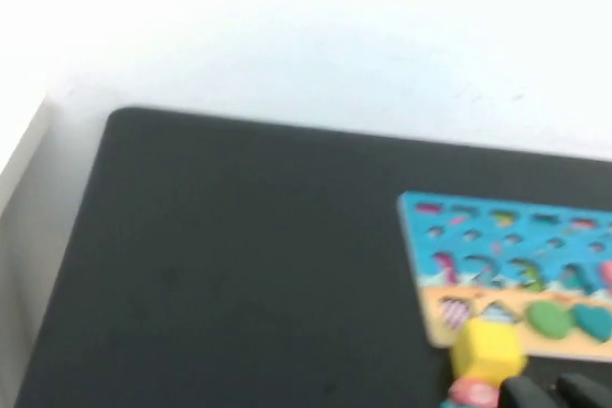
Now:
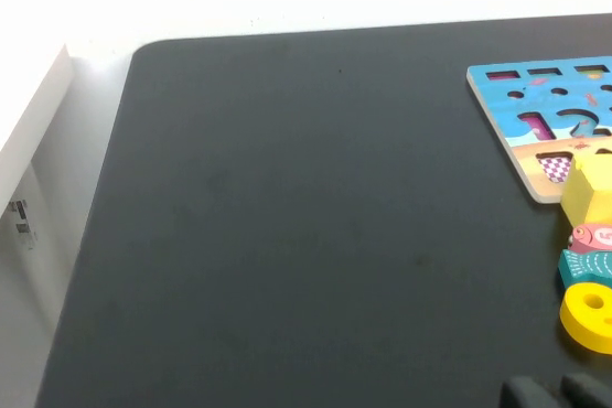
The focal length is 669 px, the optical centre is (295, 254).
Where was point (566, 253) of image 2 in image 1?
[444, 405]
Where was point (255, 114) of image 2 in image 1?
[212, 207]
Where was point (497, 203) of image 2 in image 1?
[401, 340]
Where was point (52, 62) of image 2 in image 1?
[32, 117]
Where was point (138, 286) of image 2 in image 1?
[86, 379]
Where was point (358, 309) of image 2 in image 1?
out of view
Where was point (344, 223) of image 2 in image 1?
[272, 340]
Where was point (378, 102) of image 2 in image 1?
[321, 214]
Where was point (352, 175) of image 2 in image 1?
[286, 290]
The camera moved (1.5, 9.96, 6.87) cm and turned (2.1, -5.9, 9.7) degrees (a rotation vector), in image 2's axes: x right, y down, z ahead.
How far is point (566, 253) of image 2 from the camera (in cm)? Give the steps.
Match in image 1: (444, 405)
Lens distortion: small
Corrected for the turn = (444, 405) rotated by (-2.1, 5.9, -9.7) degrees = (546, 402)
Shift in y = 402 - 253 = 149 px
Pixels from centre = 402 - 254 = 148 px
Depth = (focal length * move down - pixels from centre * move ahead) / shift = (669 * 9.96 - 148 * 6.87) / 149 = (6663.24 - 1016.76) / 149 = 5646.48 / 149 = 37.9 cm
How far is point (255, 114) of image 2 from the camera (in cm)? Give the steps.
Match in image 1: (212, 207)
Lens distortion: small
Corrected for the turn = (212, 207) rotated by (-2.1, 5.9, -9.7) degrees = (276, 240)
Shift in y = 240 - 114 = 126 px
Pixels from centre = 240 - 254 = -14 px
Depth = (focal length * move down - pixels from centre * move ahead) / shift = (669 * 9.96 - (-14) * 6.87) / 126 = (6663.24 - (-96.18)) / 126 = 6759.42 / 126 = 53.6 cm
